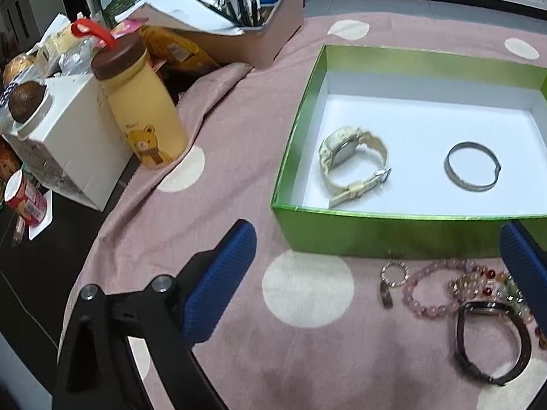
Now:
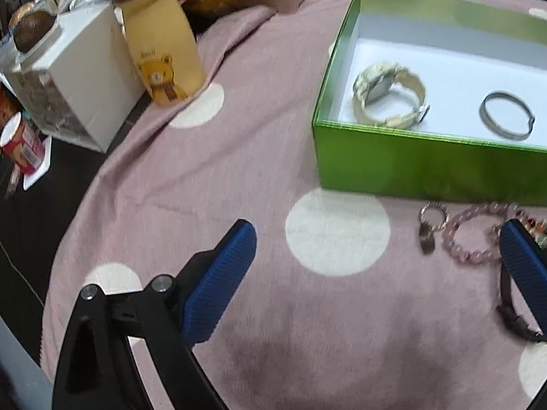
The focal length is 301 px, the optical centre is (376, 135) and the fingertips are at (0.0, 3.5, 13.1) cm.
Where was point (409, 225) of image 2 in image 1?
[371, 282]
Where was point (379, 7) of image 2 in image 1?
[346, 63]
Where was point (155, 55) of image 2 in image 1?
[138, 126]
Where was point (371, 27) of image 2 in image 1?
[340, 82]
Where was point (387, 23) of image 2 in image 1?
[355, 78]
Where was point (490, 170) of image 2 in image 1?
[448, 231]
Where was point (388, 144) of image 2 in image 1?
[346, 221]
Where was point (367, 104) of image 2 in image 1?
[331, 168]
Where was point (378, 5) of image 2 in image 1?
[346, 62]
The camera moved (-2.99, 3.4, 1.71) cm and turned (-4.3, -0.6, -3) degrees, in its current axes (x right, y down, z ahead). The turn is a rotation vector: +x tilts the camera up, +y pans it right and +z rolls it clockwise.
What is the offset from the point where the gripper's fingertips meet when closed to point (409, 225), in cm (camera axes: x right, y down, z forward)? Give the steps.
Match in image 1: (371, 282)
Lens distortion: noticeable, but triangulation still works here
With the camera's turn undone = (371, 282) rotated by (4.3, 0.6, 3) degrees = (367, 255)
Disparity in x = 367 - 409 = -42 px
Pixels from centre = 367 - 376 = -9 px
Depth = (focal length * move right - pixels from centre * move ahead) / disparity = (301 * (-2.99) - (-9) * 1.71) / (-42) = (-899.99 - (-15.39)) / (-42) = -884.6 / (-42) = 21.1 cm
Right of the camera ~ 2.4 cm
Down from the camera ~ 6.5 cm
From the fingertips = (right, down, depth) - fingertips = (2.4, 6.5, 21.1) - (0.0, 3.5, 13.1) = (2.4, 3.0, 8.0) cm
Would closing now pinch that exact spot? no
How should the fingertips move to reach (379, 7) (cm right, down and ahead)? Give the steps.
Match in image 1: (346, 63)
Lens distortion: too large to triangulate
Depth ~ 30.7 cm
Right of the camera ~ 0.3 cm
Down from the camera ~ -14.0 cm
From the fingertips = (right, down, depth) - fingertips = (0.3, -14.0, 30.7) - (0.0, 3.5, 13.1) = (0.3, -17.5, 17.6) cm
Would closing now pinch that exact spot? no
